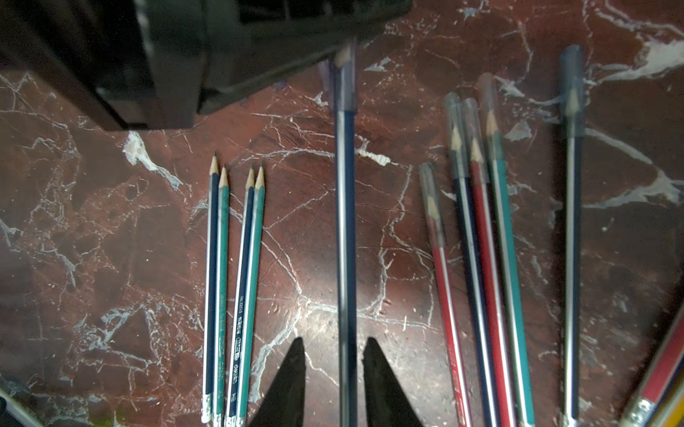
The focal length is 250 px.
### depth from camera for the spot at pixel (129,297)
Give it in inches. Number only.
7.8

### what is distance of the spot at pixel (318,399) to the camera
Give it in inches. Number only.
6.6

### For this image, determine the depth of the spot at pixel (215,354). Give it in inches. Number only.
6.9

